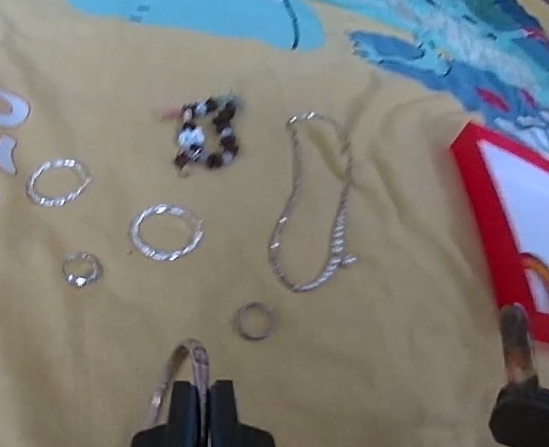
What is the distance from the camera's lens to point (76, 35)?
354mm

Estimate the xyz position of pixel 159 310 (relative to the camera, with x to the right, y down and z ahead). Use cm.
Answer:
(-5.8, 4.4, 21.2)

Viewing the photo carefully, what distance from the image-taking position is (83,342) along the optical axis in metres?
0.185

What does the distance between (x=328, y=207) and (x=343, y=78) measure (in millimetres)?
193

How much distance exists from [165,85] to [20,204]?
162mm

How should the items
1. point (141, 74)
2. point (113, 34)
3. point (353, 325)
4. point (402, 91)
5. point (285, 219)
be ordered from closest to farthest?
1. point (353, 325)
2. point (285, 219)
3. point (141, 74)
4. point (113, 34)
5. point (402, 91)

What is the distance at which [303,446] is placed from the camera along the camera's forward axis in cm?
18.7

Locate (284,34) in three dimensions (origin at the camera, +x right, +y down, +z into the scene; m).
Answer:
(0.018, -0.215, 0.460)

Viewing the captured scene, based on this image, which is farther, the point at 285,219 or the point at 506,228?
the point at 506,228

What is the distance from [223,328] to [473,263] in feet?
0.688

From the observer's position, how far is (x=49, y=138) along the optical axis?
0.867ft

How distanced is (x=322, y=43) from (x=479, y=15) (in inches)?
28.44

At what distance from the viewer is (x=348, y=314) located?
0.809 feet

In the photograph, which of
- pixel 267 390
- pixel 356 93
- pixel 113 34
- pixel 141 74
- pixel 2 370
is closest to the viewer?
pixel 2 370

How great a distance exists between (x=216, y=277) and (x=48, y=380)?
0.348 ft

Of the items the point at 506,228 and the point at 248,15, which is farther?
the point at 248,15

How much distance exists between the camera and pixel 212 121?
317 mm

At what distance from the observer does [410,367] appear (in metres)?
0.237

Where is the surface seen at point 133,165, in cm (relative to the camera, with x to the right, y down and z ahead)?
(-9.1, -4.0, 27.1)

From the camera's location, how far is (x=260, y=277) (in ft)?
0.801

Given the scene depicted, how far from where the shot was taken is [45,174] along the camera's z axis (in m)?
0.244

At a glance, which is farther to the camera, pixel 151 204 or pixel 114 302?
pixel 151 204

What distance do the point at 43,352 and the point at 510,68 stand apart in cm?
87.9
